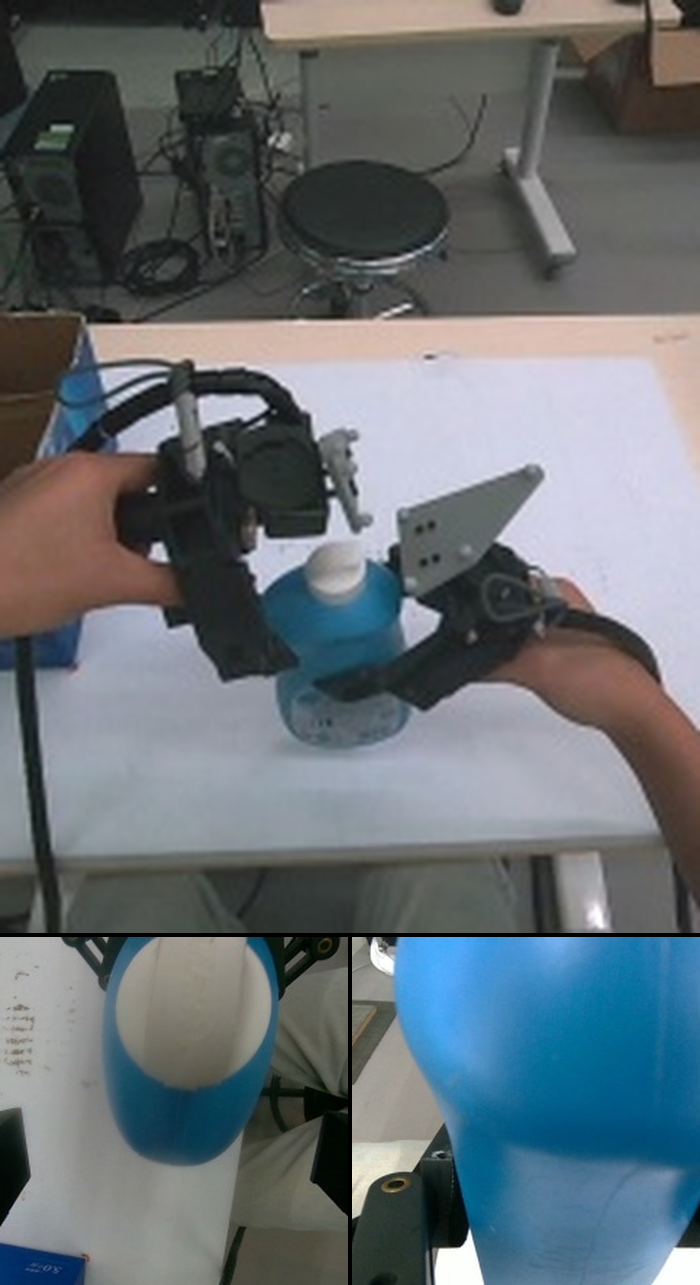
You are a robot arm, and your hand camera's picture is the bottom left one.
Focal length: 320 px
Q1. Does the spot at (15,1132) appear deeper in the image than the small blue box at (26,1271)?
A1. No

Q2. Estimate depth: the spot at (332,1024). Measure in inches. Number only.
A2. 16.9

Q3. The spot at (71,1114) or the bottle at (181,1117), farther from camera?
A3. spot at (71,1114)

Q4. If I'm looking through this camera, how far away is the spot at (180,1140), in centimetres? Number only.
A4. 9.9

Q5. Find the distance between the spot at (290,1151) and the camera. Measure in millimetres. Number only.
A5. 486

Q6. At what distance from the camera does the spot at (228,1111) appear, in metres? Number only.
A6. 0.092

